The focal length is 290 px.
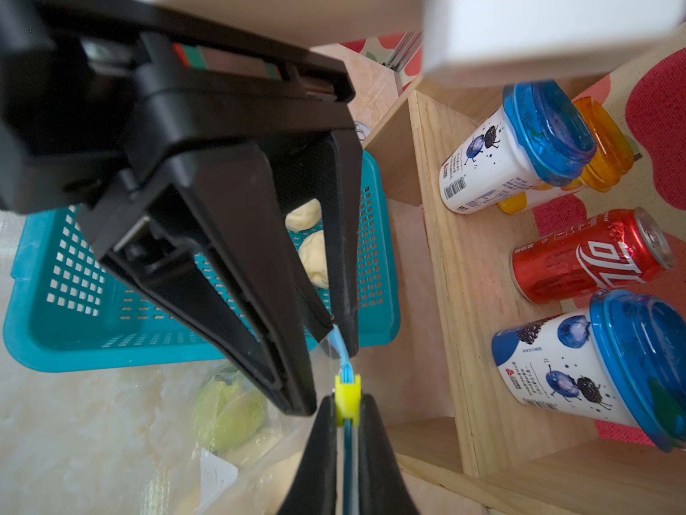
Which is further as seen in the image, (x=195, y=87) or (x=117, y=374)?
(x=117, y=374)

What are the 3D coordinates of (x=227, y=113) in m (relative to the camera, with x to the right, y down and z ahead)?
(-0.028, -0.033, 0.069)

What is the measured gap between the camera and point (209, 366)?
34.6 centimetres

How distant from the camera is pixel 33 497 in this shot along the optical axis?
253 mm

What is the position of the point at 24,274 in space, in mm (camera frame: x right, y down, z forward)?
(-239, 11, 216)

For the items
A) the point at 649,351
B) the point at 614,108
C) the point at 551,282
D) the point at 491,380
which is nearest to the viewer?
the point at 649,351

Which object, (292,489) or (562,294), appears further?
(562,294)

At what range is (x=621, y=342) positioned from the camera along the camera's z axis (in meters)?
0.184

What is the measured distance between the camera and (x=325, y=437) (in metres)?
0.077

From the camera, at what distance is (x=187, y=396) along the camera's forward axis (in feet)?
1.073

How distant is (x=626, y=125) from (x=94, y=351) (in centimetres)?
63.6

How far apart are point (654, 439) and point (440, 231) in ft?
0.650

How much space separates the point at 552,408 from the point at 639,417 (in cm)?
6.8

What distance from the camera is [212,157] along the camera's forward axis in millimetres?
66

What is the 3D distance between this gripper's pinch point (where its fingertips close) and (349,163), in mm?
80

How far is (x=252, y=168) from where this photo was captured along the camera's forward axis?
0.243ft

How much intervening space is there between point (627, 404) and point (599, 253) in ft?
0.418

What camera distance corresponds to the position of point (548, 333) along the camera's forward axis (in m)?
0.226

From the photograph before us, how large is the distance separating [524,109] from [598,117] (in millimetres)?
147

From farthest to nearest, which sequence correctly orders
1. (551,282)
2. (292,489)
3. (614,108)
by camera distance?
(614,108)
(551,282)
(292,489)

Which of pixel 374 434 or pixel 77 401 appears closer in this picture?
pixel 374 434

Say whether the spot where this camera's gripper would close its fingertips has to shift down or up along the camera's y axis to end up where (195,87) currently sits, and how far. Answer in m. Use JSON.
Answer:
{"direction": "up", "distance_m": 0.084}

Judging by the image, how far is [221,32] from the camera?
7.2cm

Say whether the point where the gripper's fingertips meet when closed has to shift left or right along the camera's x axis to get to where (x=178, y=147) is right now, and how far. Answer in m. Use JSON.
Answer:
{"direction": "left", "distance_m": 0.037}

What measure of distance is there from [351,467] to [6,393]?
35.9 centimetres

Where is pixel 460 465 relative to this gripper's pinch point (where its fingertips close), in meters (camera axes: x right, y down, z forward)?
(0.103, 0.123, 0.162)

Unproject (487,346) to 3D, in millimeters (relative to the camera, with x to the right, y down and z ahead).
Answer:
(138, 79, 278)
